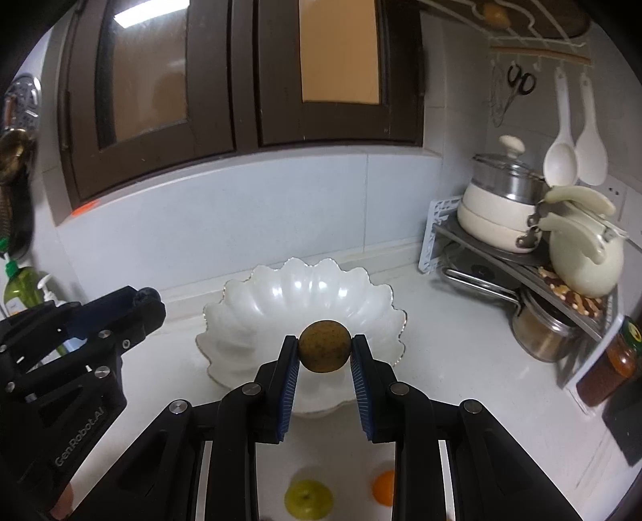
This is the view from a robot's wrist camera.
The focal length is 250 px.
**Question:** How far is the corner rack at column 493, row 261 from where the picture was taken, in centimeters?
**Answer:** 32.8 centimeters

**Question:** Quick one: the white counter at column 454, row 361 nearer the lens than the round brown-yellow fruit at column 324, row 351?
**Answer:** no

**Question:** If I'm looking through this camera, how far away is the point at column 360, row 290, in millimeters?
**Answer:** 400 millimeters

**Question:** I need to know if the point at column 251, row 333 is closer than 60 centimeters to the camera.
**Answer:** yes

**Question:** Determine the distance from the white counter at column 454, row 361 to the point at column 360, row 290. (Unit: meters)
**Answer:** 0.191 meters

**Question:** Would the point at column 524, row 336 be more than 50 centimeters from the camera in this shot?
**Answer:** no

